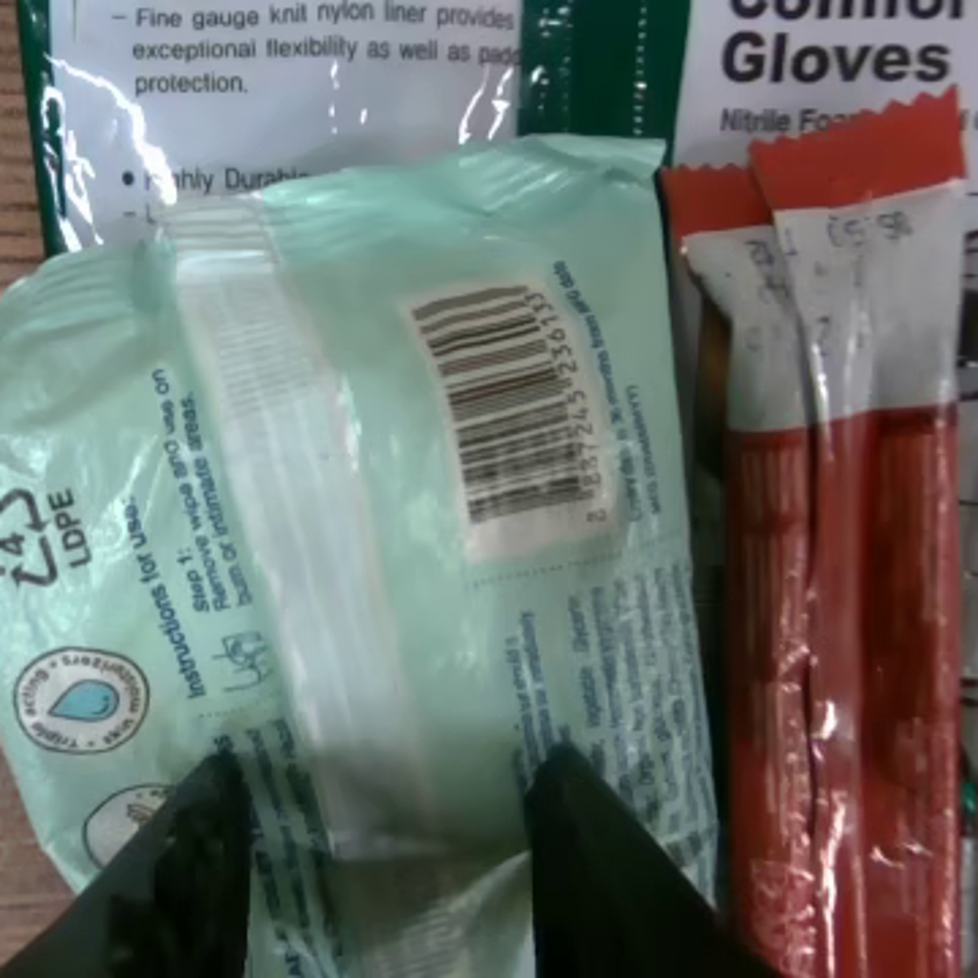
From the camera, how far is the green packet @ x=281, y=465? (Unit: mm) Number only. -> 82
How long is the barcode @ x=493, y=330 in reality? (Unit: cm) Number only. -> 2.3
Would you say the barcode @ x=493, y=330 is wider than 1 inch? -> no
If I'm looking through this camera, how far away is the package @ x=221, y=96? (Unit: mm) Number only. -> 95
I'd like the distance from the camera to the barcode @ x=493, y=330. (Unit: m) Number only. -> 0.086
